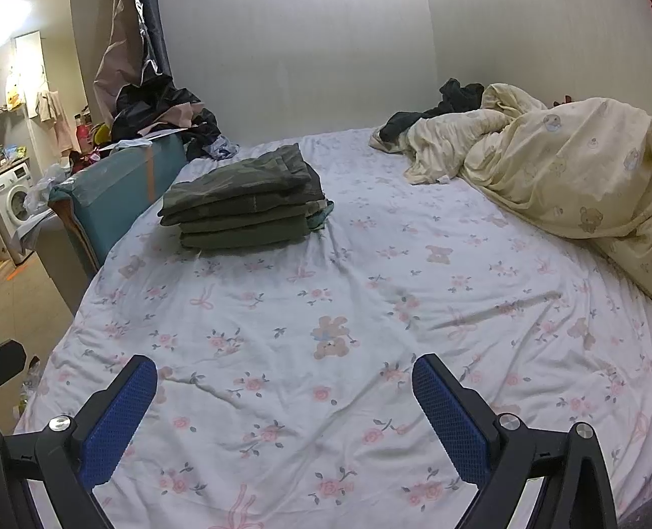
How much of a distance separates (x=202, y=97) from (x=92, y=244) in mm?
1235

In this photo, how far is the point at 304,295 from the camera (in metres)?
0.471

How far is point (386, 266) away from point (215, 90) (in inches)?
56.99

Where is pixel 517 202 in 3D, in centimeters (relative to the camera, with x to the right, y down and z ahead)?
(45.0, -14.3, 61.4)

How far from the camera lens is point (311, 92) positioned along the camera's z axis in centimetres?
149.2

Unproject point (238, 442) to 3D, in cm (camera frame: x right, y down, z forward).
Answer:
(-8.4, 18.2, 27.0)

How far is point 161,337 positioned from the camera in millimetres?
396

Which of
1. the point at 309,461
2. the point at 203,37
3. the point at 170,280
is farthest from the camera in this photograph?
the point at 203,37

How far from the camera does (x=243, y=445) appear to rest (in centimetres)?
26.7

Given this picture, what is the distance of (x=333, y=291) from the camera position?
47.3 centimetres

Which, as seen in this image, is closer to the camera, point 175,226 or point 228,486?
point 228,486

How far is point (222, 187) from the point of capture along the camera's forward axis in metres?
0.531

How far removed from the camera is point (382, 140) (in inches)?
47.36

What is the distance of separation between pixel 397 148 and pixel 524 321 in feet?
3.139

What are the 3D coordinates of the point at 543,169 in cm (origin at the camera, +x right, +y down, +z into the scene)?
(47.7, -20.3, 52.5)

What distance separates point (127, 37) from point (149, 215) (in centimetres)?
103.4

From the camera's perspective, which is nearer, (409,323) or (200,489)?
(200,489)

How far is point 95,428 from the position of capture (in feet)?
0.189

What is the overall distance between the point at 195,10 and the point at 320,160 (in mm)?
1153

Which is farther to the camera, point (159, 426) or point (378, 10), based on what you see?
point (378, 10)

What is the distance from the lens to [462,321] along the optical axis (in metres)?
0.383

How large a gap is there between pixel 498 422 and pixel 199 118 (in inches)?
58.99

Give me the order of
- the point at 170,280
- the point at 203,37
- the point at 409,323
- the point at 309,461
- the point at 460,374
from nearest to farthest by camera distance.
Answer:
the point at 309,461
the point at 460,374
the point at 409,323
the point at 170,280
the point at 203,37
